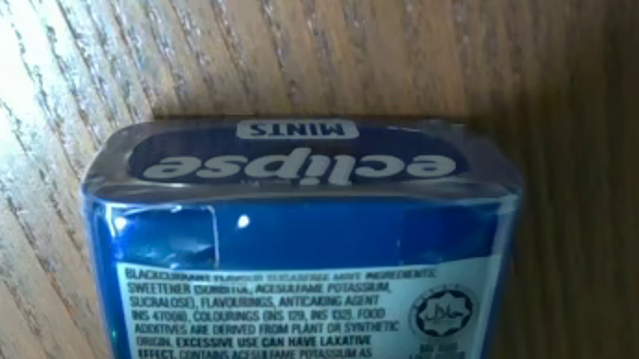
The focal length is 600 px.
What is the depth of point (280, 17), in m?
0.063
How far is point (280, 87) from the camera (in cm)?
6.7
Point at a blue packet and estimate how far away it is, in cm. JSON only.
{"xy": [304, 237], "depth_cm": 5.5}
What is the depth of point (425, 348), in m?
0.060
